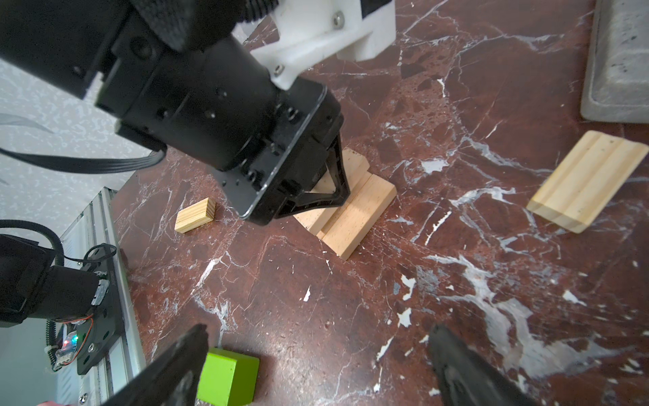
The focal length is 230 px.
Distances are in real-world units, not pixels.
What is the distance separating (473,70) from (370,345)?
0.261 m

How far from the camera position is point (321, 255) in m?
0.219

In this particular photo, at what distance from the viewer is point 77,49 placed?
0.068m

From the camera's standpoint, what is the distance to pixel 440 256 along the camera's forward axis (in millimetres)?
174

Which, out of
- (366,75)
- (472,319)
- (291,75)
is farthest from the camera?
(366,75)

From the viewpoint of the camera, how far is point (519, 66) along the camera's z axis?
21.1 cm

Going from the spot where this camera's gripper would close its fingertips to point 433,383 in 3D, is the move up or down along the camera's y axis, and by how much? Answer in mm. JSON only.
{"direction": "down", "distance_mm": 56}

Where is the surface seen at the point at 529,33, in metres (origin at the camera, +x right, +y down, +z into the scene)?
(0.206, -0.154, 0.221)

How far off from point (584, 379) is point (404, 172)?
0.161m

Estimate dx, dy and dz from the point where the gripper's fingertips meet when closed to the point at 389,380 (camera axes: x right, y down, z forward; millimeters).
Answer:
(52, 61, 61)

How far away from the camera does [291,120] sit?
102 millimetres

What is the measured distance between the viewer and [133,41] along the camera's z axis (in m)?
0.072

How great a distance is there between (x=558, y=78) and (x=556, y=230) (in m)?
0.128

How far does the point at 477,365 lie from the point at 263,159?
0.106 metres

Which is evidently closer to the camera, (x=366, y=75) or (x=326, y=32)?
(x=326, y=32)

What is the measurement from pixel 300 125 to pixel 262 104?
24 millimetres

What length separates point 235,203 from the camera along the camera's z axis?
108 mm

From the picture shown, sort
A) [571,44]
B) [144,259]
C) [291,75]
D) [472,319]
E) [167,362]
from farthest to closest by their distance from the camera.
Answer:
[144,259] → [571,44] → [472,319] → [291,75] → [167,362]

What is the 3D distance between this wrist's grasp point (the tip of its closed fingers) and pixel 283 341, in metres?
0.125

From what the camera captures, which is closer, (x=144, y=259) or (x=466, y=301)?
(x=466, y=301)

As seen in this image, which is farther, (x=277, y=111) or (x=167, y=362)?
(x=277, y=111)

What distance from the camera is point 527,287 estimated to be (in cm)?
14.5

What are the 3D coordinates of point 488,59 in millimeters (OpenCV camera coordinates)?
(173, -135, 229)

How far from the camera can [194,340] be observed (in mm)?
84

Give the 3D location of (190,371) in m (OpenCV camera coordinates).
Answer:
(-0.044, 0.055, 0.081)

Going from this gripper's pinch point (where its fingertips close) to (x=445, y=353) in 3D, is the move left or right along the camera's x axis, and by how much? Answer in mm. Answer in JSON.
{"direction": "right", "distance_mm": 48}

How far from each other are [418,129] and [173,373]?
24.8 centimetres
